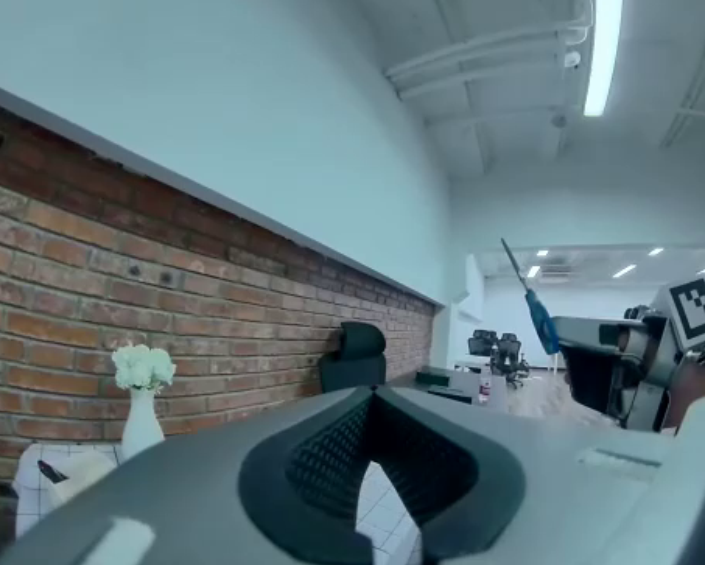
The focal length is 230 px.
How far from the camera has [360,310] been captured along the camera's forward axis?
131.9 centimetres

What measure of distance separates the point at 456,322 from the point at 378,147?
231.7 cm

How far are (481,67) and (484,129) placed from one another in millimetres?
1169

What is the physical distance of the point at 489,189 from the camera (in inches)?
102.46

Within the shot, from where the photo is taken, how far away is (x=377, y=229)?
1.201 m

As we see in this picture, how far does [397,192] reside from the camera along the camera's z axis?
1424mm

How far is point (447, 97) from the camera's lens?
1658 mm

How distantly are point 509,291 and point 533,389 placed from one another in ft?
9.228

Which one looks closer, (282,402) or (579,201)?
(282,402)

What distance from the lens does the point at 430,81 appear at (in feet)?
4.400

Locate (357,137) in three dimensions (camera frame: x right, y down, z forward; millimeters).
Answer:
(14, -707, 1028)

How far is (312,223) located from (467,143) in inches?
94.80

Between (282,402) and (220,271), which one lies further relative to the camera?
(282,402)

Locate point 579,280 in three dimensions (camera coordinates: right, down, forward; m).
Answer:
(6.122, 0.020, 4.714)

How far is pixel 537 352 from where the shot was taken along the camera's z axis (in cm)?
506.2

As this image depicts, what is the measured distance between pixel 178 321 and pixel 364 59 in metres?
1.603

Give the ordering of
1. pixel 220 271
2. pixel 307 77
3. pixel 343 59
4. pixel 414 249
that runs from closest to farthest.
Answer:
pixel 220 271
pixel 307 77
pixel 343 59
pixel 414 249

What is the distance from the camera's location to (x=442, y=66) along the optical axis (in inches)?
44.26

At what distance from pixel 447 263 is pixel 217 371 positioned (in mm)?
2561

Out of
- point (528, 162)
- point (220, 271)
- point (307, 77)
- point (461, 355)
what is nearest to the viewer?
point (220, 271)

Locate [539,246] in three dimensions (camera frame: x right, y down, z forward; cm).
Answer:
(212.2, -39.7, 218.2)

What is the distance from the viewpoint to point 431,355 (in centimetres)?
254.9

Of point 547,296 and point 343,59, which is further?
point 547,296
